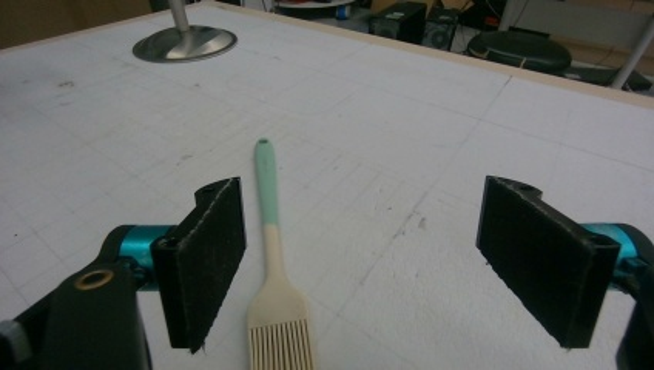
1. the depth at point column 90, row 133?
314 millimeters.
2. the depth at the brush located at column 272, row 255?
207 millimeters.
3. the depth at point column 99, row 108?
351 millimeters.
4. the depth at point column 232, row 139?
306 millimeters.
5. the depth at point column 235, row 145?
299 millimeters.
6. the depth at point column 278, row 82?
396 millimeters.
